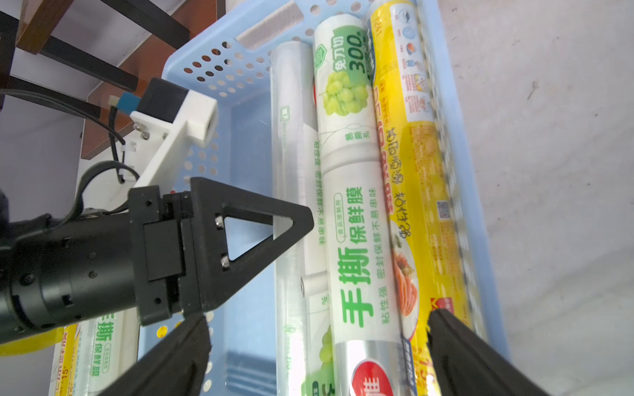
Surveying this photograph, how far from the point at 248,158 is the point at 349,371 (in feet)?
0.726

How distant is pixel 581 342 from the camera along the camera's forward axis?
0.137 meters

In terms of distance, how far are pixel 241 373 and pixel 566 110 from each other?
34.1 cm

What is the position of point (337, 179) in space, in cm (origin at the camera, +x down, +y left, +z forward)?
(-1.3, -1.5, 17.1)

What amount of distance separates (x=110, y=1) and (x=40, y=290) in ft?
1.078

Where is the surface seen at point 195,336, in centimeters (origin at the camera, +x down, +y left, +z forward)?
(4.9, 4.6, 9.2)

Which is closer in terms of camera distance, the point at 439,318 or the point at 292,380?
the point at 439,318

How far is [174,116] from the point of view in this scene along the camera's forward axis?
171 mm

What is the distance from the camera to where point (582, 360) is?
0.446ft

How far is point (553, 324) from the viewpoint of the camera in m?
0.143

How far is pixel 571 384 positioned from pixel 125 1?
523mm

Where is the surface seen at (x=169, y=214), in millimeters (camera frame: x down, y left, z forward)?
(9, 87, 139)

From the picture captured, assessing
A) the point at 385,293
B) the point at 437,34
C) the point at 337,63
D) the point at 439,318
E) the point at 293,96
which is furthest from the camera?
the point at 293,96

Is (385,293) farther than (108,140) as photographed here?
No

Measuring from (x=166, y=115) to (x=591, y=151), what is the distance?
0.277 metres

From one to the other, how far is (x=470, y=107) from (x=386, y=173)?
8.3 centimetres

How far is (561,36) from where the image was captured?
15.3 centimetres

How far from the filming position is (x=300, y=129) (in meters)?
0.200

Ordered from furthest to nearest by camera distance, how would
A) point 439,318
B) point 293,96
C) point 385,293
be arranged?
point 293,96 → point 385,293 → point 439,318

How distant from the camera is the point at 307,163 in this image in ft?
0.642

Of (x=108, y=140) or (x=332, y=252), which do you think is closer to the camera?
(x=332, y=252)

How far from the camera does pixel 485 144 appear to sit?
16.9 cm

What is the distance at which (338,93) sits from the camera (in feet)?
0.585
